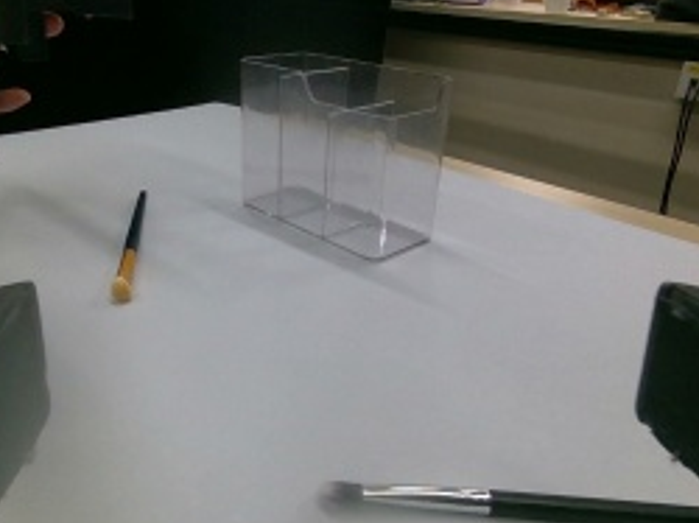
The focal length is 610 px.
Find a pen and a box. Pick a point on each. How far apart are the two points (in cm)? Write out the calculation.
Pen: at (121, 283), depth ≈ 30.7 cm
Box: at (345, 116), depth ≈ 33.5 cm
Difference across the image ≈ 14.7 cm
Depth difference = 33.5 − 30.7 = 2.8 cm
Total distance = √(difference across the image² + depth difference²) = √(14.7² + 2.8²) = 15.0 cm
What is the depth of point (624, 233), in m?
0.401
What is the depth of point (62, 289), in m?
0.320
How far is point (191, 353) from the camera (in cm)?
26.9
